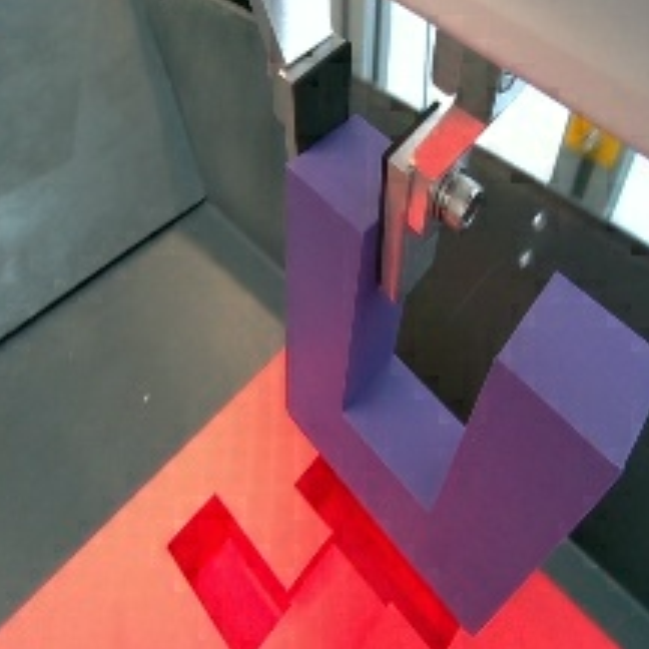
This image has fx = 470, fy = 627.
Would you say the spot at pixel column 575, row 380 sits under 7 centimeters away from the camera? Write 1 for yes and 0 for no. 0
The board at column 169, row 590 is how far from the camera in cm? Number only. 24.4
What's the distance from my viewpoint to the spot at pixel column 557, row 217 in cm? Number only. 26.7
how far is the board at column 169, row 590 from the spot at pixel column 575, row 380 in real life
Report lengths in cm. Number only. 21.7
Camera-to-spot at pixel column 13, row 205 range in cm? Number only. 41.7
Say the depth of the spot at pixel column 527, row 521. Report lengths in cm. Number only. 12.3
Could you tell me how far apart the spot at pixel column 527, row 521 and the spot at pixel column 557, row 217 really are in cm? Number only. 18.6
Please tell me the depth of the spot at pixel column 91, row 434 as seen from the camera. Report lengths in cm. Number only. 35.7
